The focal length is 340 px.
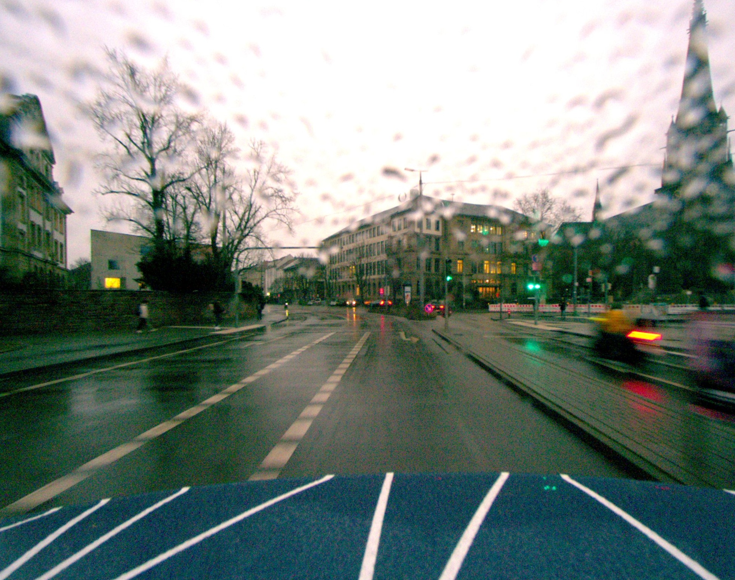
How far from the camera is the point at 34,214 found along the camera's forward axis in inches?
1550

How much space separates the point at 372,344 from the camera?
12878mm

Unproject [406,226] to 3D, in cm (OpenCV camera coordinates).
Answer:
(861, -1295, 7012)

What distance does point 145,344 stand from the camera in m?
14.5

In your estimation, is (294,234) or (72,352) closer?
(72,352)

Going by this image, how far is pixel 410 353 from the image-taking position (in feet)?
35.1

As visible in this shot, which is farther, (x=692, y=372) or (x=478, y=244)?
(x=478, y=244)

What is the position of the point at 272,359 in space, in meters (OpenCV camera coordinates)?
(-2.73, 2.08, 10.26)

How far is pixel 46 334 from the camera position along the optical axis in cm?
1810

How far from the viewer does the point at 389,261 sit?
62.8 metres

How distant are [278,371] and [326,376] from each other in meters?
1.53

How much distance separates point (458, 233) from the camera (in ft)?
232

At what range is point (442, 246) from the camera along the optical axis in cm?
7165

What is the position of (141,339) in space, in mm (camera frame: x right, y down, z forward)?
(-10022, 2250, 16065)

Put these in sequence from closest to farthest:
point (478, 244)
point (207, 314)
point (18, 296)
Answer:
point (18, 296) → point (207, 314) → point (478, 244)

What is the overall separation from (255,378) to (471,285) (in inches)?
2187

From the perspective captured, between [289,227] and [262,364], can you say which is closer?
[262,364]

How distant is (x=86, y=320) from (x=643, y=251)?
2905 inches

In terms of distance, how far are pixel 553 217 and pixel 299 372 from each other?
5824cm

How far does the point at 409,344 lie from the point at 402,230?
6007 centimetres

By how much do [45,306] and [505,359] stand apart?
852 inches

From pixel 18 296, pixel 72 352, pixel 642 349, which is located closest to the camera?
pixel 642 349

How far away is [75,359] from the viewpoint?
10977 mm
